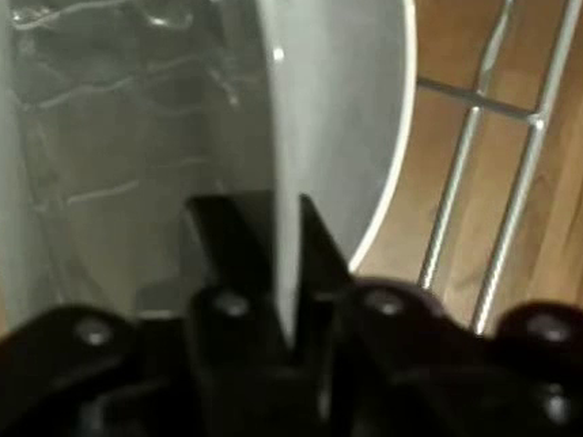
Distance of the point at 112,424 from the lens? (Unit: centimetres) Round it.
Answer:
~12 cm
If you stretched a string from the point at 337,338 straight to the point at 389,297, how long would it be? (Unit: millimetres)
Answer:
~9 mm
